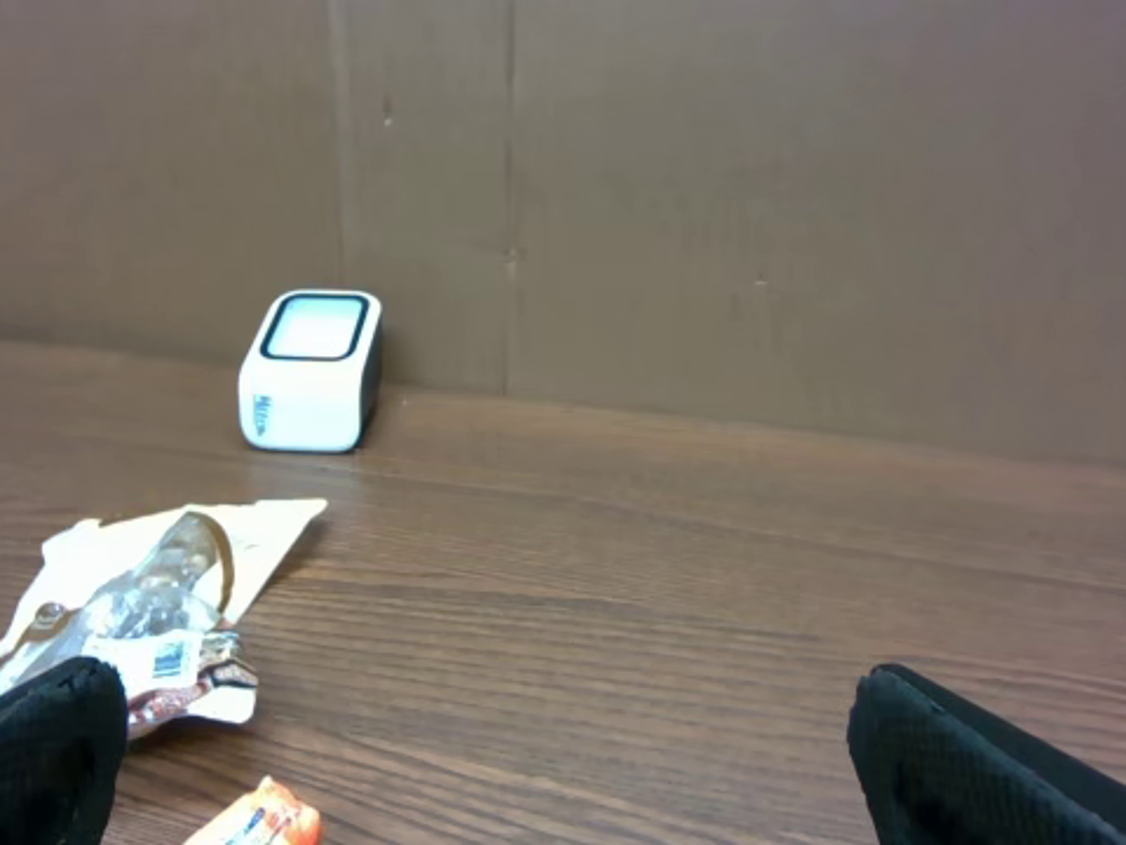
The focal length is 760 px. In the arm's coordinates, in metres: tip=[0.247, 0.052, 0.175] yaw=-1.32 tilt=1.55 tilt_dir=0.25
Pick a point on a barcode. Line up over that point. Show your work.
Barcode: at (167, 658)
Where the gripper would land: below the picture
Offset right in the picture ≈ -0.132 m
Offset up in the picture ≈ 0.167 m
Picture right, in the arm's axes = (cos(yaw), sin(yaw)) = (cos(-1.32), sin(-1.32)) = (0.248, -0.969)
Picture up, in the arm's axes = (-sin(yaw), cos(yaw)) = (0.969, 0.248)
Move = offset right * picture right + offset up * picture up = -0.132 * (0.248, -0.969) + 0.167 * (0.969, 0.248) = (0.129, 0.169) m
New position = tip + move = (0.247, 0.052) + (0.129, 0.169) = (0.376, 0.221) m
Distance to move = sqrt(0.129^2 + 0.169^2) = 0.213 m
Lined up before the move (within 0.02 m)? 0.213 >= 0.02, so no
